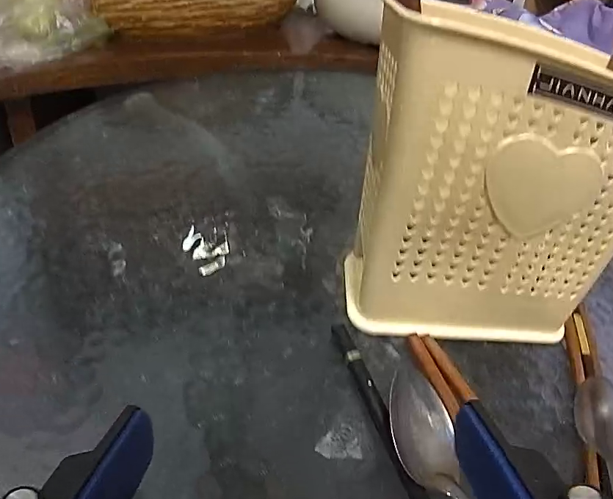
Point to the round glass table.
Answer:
(86, 269)

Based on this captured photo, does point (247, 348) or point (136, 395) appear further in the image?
point (247, 348)

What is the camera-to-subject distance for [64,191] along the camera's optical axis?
0.309 m

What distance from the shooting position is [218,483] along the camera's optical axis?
16.2 cm

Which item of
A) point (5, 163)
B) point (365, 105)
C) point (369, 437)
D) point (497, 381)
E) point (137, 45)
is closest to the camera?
point (369, 437)

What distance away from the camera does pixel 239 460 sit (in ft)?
0.561

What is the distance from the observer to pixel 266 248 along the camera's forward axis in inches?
10.96

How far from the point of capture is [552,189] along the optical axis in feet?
0.549

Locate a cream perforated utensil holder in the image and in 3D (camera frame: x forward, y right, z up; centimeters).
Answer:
(512, 203), at (17.3, 8.6, 2.0)

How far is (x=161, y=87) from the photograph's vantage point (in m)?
0.489

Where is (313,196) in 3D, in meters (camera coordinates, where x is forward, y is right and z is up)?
(0.329, 0.005, 0.039)

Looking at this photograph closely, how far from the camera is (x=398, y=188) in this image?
0.573ft

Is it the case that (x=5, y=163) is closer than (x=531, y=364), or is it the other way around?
(x=531, y=364)

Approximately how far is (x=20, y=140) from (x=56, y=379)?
61.1cm

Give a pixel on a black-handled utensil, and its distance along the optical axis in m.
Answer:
(358, 364), 0.210 m

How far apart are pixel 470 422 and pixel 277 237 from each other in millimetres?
205

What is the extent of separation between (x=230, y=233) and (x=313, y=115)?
8.43 inches

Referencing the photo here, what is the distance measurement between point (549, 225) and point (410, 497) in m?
0.132

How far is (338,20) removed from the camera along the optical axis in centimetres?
68.6

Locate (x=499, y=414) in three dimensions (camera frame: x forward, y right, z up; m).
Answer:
(0.197, 0.096, -0.080)

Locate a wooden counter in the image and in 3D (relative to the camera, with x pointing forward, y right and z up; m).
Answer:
(131,63), at (0.576, -0.250, 0.271)
